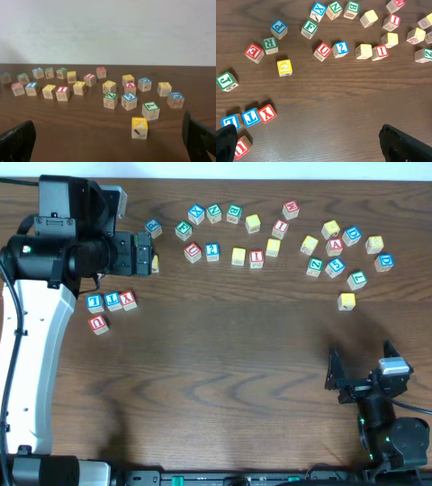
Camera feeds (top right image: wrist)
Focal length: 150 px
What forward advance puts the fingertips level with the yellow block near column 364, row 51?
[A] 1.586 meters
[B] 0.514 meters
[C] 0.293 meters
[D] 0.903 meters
C

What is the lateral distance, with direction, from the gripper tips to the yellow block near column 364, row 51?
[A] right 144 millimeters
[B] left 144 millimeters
A

